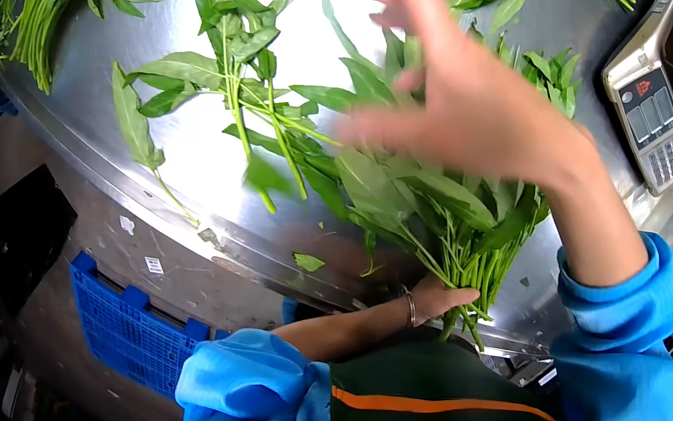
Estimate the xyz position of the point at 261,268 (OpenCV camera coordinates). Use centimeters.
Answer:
(-10.3, 7.9, 39.6)

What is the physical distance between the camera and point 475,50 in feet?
0.360

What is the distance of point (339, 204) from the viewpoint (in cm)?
35.8

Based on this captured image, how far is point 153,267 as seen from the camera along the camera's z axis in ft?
4.703

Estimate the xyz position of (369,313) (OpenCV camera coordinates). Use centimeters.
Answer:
(3.6, 12.4, 34.4)

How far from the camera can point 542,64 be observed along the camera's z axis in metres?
0.265

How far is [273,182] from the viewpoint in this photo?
7.65 inches

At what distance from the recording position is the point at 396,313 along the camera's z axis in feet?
1.172

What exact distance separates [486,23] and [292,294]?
1.373 feet

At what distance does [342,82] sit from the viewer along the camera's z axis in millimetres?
291

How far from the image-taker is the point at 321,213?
14.46 inches

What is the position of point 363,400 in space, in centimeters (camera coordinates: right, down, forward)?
(1.2, 14.0, 18.9)

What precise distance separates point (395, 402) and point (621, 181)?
1.781 ft

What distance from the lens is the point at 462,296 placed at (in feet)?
1.186
